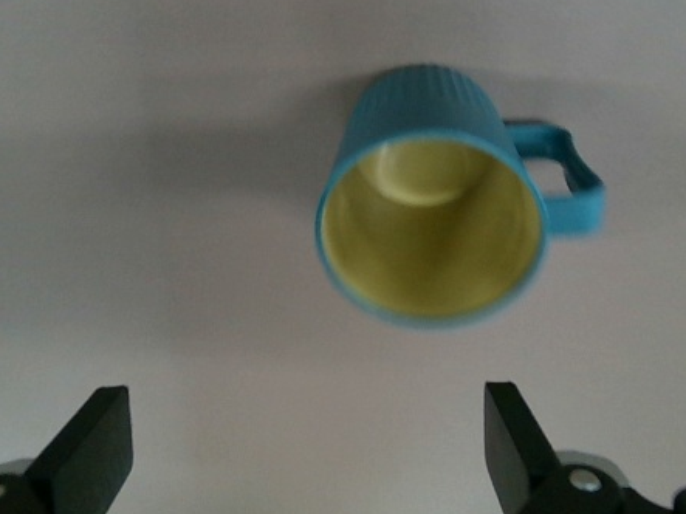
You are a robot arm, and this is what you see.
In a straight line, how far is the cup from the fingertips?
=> 14.8 cm
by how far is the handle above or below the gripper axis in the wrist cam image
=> 3.4 cm up
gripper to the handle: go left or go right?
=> right
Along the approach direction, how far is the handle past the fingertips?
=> 9.1 cm
